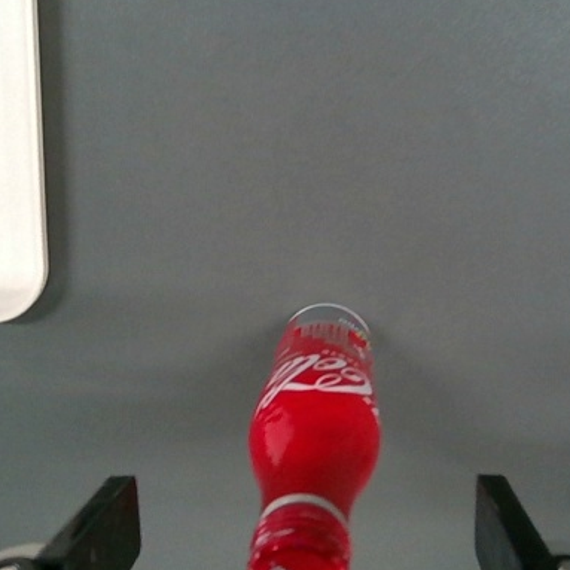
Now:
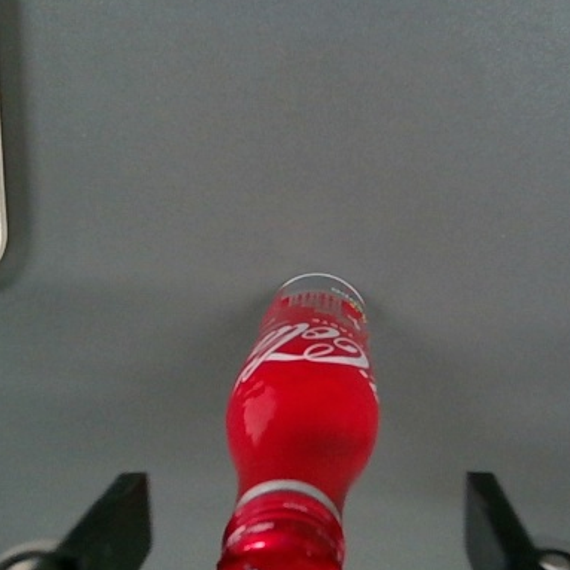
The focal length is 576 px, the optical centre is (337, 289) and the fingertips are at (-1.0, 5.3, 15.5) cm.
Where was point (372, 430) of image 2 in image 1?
[375, 450]
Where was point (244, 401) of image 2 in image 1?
[265, 425]
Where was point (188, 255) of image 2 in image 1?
[209, 285]
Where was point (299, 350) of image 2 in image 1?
[312, 380]
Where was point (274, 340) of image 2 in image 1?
[289, 370]
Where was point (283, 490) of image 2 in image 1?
[299, 502]
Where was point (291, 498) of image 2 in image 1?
[306, 509]
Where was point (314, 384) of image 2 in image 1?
[325, 411]
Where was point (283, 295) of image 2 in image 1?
[296, 325]
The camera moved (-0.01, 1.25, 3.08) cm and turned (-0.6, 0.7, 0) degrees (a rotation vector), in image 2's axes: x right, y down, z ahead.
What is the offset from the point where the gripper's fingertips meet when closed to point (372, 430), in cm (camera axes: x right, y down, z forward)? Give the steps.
In image 1: (375, 450)
Lens distortion: small
With the camera's turn undone = (375, 450) rotated by (0.6, -0.7, 0) degrees = (368, 443)
Disparity in y = 443 − 430 = 13 px
Pixels from centre = 443 − 289 = 154 px
Depth = (focal length × move down − pixels from centre × move ahead) / disparity = (576 × 1.25 − 154 × 3.08) / 13 = (720 − 474.32) / 13 = 245.68 / 13 = 18.9 cm
Right of the camera = (x − centre x) × depth / focal length = (372 − 337) × 18.9 / 576 = 1.1 cm
Down from the camera = (y − centre y) × depth / focal length = (430 − 289) × 18.9 / 576 = 4.6 cm
From the fingertips = (right, down, depth) − fingertips = (1.1, 4.6, 18.9) − (-1.0, 5.3, 15.5) = (2.1, -0.7, 3.4) cm
Between the fingers? no
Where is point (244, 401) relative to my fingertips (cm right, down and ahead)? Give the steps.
In image 1: (265, 425)
Lens distortion: small
With the camera's turn undone = (265, 425) rotated by (0.6, -0.7, 0) degrees = (258, 419)
Disparity in y = 419 − 401 = 18 px
Pixels from centre = 419 − 289 = 130 px
Depth = (focal length × move down − pixels from centre × move ahead) / disparity = (576 × 1.25 − 130 × 3.08) / 18 = (720 − 400.4) / 18 = 319.6 / 18 = 17.8 cm
Right of the camera = (x − centre x) × depth / focal length = (244 − 337) × 17.8 / 576 = -2.9 cm
Down from the camera = (y − centre y) × depth / focal length = (401 − 289) × 17.8 / 576 = 3.5 cm
From the fingertips = (right, down, depth) − fingertips = (-2.9, 3.5, 17.8) − (-1.0, 5.3, 15.5) = (-1.9, -1.8, 2.3) cm
Between the fingers? no
